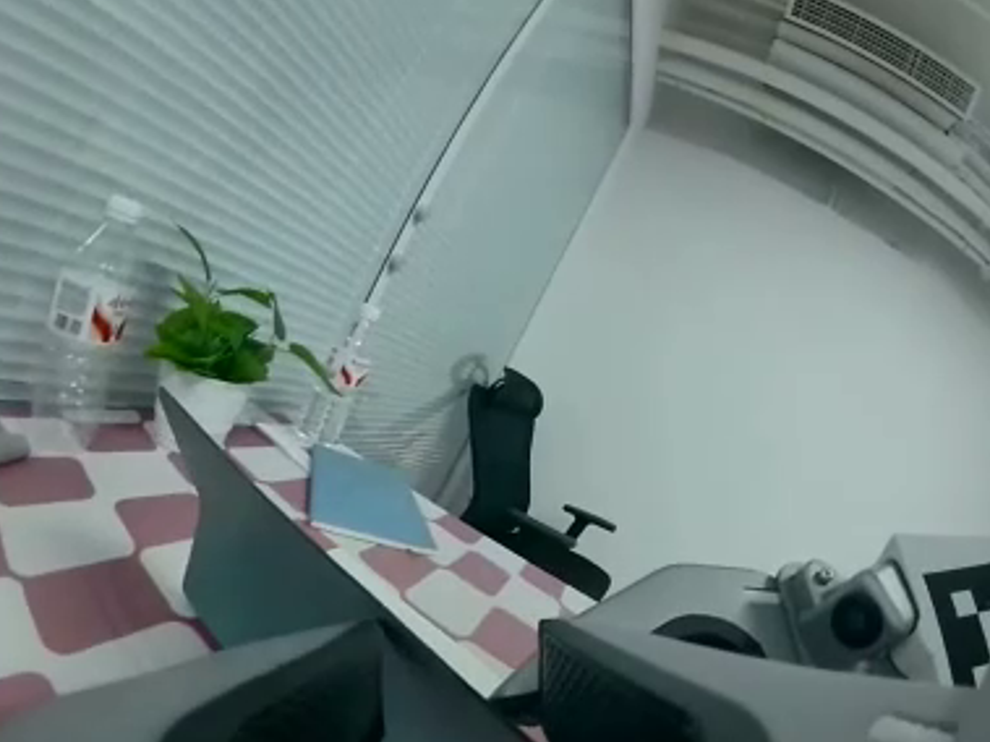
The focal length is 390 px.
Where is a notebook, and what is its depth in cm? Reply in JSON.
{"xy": [367, 502], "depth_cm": 47.8}
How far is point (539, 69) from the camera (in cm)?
74.9
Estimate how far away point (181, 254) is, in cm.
37.1
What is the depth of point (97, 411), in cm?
32.0
